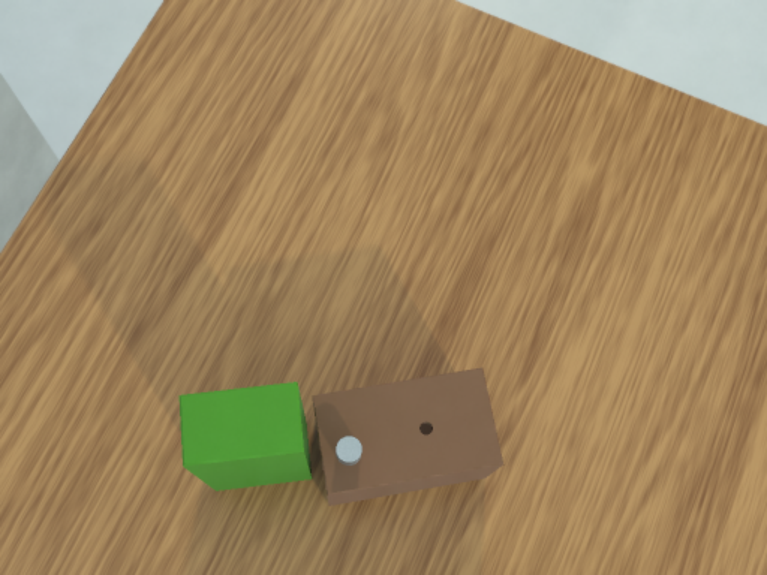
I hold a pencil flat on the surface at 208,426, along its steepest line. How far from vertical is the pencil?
90°

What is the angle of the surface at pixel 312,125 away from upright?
90°

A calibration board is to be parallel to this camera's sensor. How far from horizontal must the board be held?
19°

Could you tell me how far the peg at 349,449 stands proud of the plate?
1 cm

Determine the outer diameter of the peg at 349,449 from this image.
1 cm

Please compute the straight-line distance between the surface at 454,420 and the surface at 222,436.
9 cm

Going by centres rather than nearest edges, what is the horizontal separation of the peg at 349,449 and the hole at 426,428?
3 cm

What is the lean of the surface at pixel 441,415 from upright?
90°

